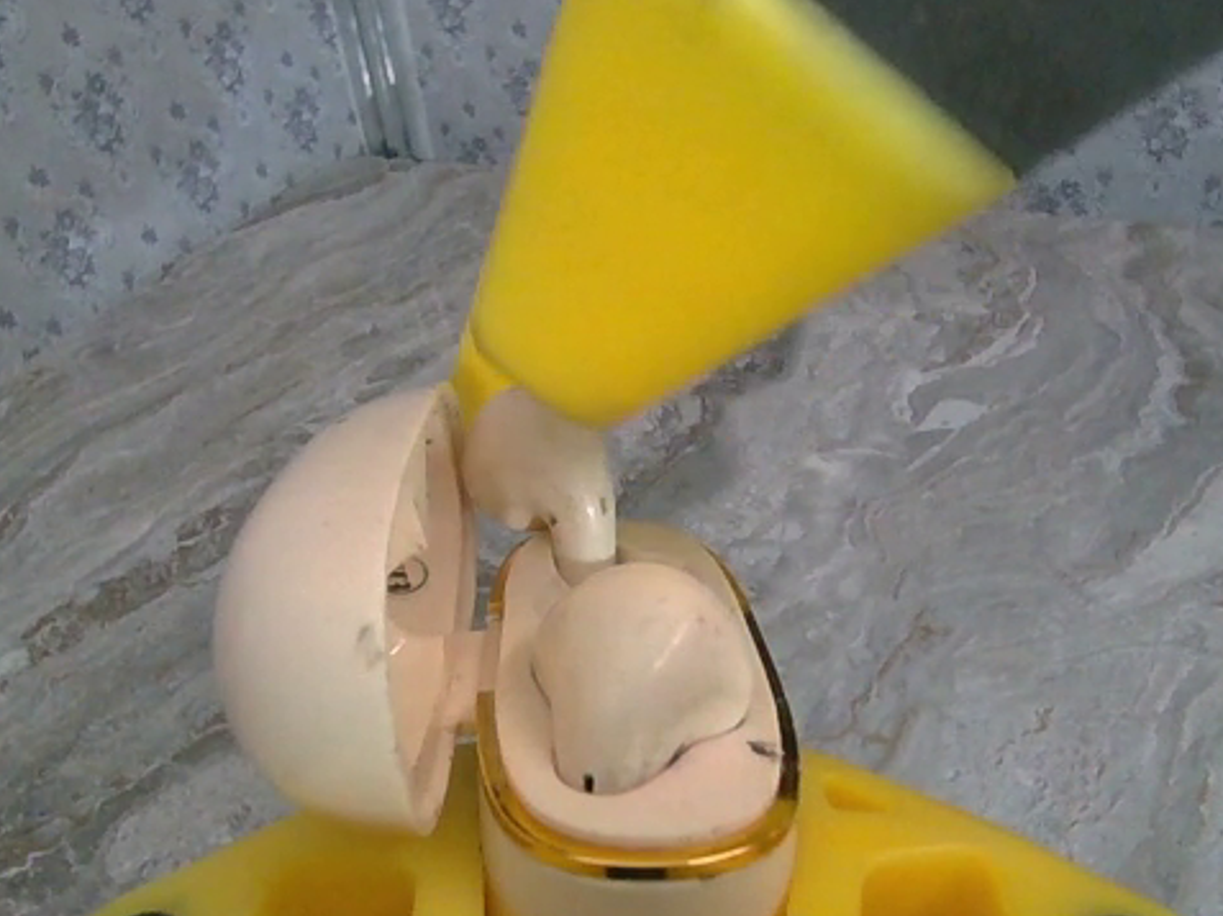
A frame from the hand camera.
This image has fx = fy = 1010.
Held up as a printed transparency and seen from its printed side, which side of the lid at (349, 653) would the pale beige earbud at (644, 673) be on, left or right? right
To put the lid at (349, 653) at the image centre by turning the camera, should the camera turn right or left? left
